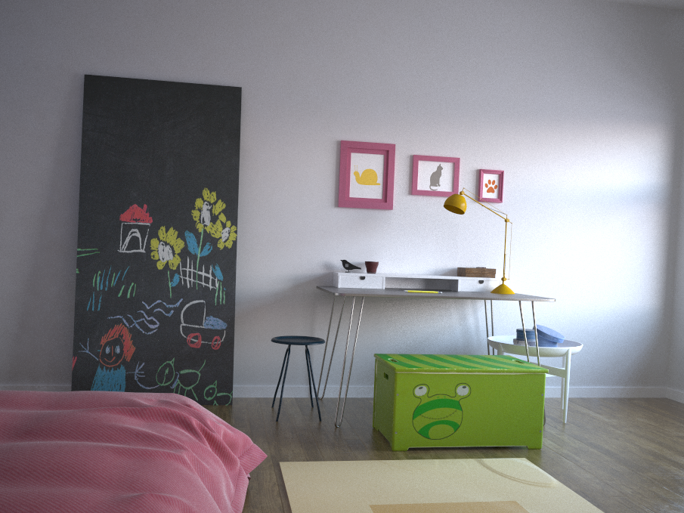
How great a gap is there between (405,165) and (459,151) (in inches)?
15.7

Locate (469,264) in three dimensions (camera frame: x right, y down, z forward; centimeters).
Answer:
(89, 5, 465)

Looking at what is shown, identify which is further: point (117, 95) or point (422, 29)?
point (422, 29)

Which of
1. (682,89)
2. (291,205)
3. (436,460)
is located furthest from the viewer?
(682,89)

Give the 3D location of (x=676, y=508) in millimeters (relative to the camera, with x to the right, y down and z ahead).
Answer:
(1335, 1008, 2625)

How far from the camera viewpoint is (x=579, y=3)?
4.77 metres

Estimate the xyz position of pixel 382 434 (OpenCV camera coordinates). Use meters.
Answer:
(0.22, 0.94, 3.51)

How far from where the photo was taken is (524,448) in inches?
134

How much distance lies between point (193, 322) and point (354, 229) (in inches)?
48.2

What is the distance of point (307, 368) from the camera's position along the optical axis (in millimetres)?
4458

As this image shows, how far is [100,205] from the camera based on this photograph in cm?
412

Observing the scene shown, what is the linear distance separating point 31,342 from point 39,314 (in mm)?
182

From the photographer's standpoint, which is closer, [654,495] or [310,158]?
[654,495]

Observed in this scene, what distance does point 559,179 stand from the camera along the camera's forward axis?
4.76 m

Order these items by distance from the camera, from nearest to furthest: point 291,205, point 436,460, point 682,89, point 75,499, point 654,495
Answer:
1. point 75,499
2. point 654,495
3. point 436,460
4. point 291,205
5. point 682,89

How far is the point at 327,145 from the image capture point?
4470 mm

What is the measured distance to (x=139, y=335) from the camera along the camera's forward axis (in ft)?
13.4

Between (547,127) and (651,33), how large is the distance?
1046 millimetres

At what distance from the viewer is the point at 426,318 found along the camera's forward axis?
4.60m

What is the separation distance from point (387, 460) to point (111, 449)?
1.73 metres

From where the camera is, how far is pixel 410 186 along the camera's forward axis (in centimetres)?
457

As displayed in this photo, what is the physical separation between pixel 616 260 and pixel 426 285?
4.73ft

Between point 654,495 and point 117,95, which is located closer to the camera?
point 654,495
